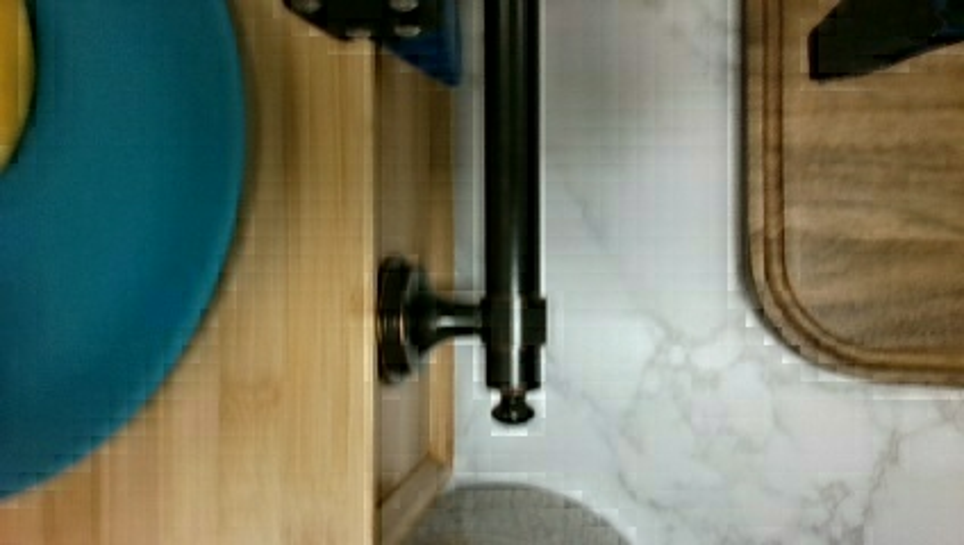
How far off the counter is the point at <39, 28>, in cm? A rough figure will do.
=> 14cm
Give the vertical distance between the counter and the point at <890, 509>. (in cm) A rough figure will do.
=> 0cm
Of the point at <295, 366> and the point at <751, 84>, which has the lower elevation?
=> The point at <751, 84>
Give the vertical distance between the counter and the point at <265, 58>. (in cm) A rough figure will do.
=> 13cm
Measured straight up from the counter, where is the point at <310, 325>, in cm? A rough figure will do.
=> 13cm
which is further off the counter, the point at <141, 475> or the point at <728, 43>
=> The point at <141, 475>
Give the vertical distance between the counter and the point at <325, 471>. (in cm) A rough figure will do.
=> 13cm
